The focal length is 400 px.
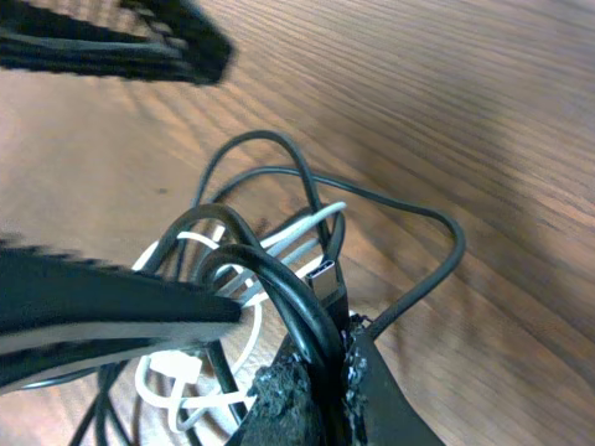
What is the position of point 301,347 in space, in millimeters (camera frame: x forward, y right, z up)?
(84, 1, -26)

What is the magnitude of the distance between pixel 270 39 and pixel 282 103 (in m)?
0.07

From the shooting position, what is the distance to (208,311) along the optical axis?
8.0 cm

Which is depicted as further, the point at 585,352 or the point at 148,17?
the point at 585,352

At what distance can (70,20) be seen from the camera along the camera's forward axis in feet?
0.39

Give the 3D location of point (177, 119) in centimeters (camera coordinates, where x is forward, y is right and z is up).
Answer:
(31.4, -9.2, 8.0)

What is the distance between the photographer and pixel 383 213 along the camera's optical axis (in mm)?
226

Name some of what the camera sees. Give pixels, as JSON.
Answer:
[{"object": "dark connector", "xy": [327, 279]}]

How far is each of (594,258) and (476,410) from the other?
0.295ft

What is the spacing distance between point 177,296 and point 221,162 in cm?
21.6

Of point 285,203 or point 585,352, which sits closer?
point 585,352

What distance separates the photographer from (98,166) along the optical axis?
1.057 ft

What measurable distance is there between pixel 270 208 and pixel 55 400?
0.572ft

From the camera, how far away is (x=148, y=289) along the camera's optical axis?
0.228 feet

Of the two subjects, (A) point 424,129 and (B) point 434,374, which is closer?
(B) point 434,374

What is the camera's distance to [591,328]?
0.560 ft

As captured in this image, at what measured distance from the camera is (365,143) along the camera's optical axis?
24.9 cm

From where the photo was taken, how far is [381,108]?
256 millimetres
